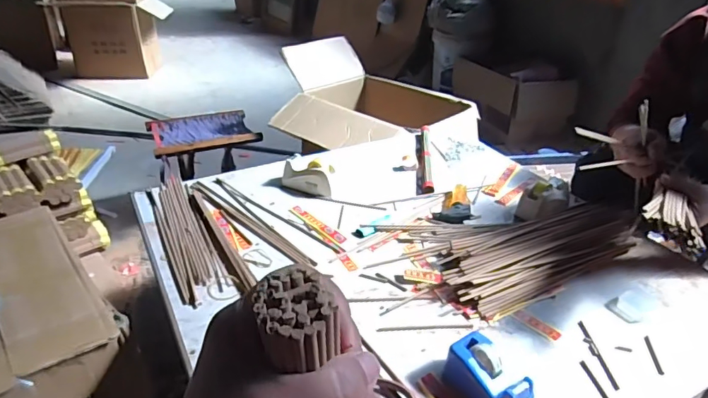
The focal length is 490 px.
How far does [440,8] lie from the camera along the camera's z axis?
7.949 feet

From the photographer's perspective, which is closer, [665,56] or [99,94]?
[665,56]

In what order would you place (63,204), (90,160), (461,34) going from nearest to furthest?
(63,204), (90,160), (461,34)

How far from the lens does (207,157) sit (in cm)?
188.4

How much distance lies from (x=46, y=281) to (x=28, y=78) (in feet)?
7.07

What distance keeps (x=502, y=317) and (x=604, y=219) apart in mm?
264

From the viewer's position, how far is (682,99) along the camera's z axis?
930 millimetres

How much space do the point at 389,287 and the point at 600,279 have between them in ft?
1.10

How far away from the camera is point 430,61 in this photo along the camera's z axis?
2.58m

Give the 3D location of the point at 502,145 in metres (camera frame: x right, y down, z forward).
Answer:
(0.634, -0.229, 2.095)

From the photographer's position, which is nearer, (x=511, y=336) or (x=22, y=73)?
(x=511, y=336)

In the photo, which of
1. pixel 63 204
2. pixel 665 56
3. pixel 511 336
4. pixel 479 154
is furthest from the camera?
pixel 63 204

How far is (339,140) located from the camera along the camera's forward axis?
1296mm

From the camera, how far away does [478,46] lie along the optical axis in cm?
244.3

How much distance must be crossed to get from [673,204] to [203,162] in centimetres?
161.5

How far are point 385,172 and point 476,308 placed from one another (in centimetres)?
41.9

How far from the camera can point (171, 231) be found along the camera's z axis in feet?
2.73

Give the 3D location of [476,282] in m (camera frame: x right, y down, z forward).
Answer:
(0.176, 0.120, 0.700)

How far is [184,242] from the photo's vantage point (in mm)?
808

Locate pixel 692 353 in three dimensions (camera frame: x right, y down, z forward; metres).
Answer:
(0.432, 0.198, 0.624)

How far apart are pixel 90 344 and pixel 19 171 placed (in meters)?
0.87

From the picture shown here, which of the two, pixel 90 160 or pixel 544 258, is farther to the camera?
pixel 90 160

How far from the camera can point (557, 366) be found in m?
0.62
